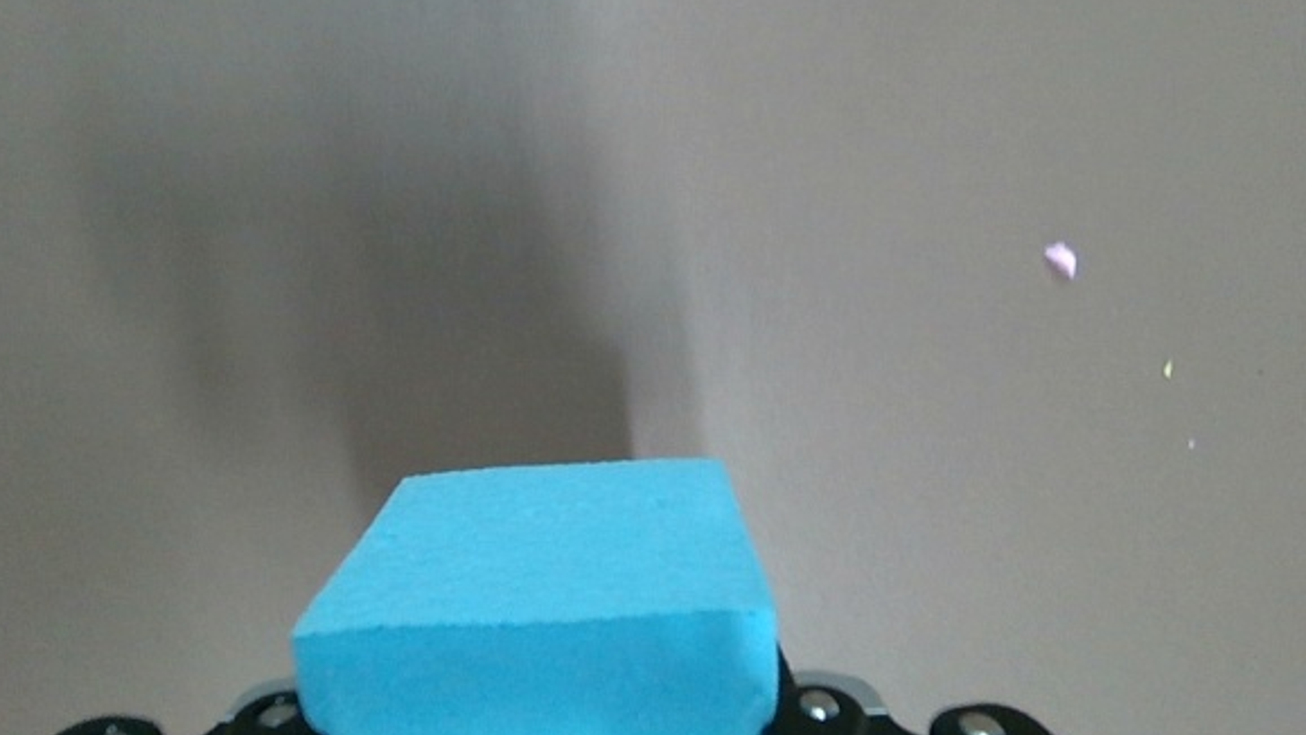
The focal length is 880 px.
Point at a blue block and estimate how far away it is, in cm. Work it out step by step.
Location: (540, 648)
Edge pixels: (294, 649), (774, 649)
Size in pixels = 774 - 294 = 480 px
True size ≈ 5.8 cm
Depth = focal length * true size / size in pixels = 880 * 5.8 / 480 = 10.6 cm
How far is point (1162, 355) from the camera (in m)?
0.256
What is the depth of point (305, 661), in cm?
10.4
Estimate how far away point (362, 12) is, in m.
0.229
